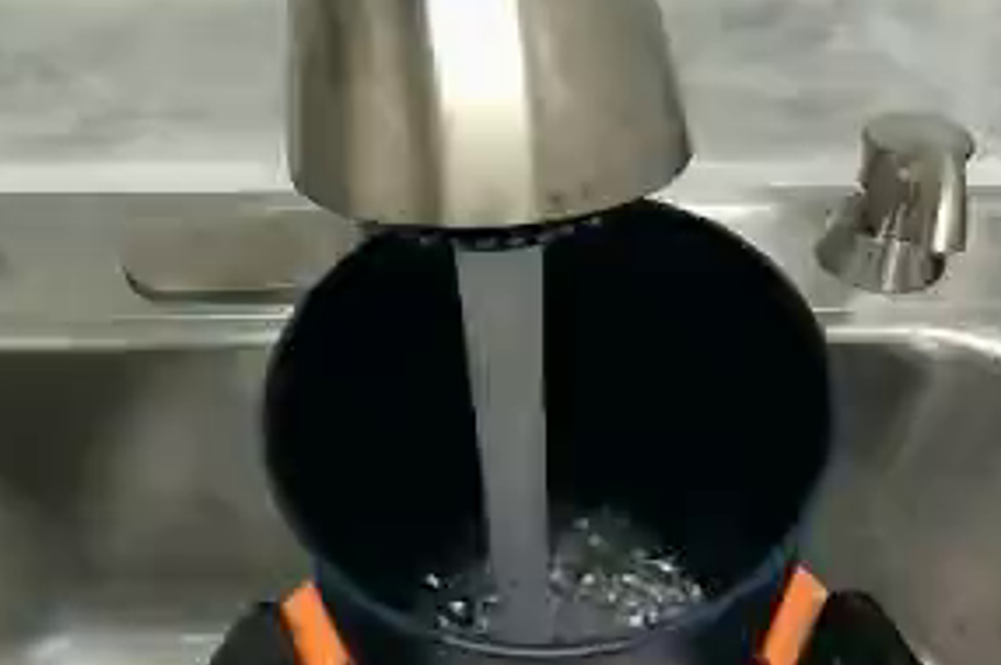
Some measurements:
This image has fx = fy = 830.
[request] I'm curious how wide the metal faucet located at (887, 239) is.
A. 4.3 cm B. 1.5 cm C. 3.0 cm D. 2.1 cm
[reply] A. 4.3 cm
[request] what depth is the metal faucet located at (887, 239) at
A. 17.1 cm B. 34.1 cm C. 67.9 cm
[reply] B. 34.1 cm
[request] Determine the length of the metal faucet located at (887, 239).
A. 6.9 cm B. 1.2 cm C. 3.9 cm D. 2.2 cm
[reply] A. 6.9 cm
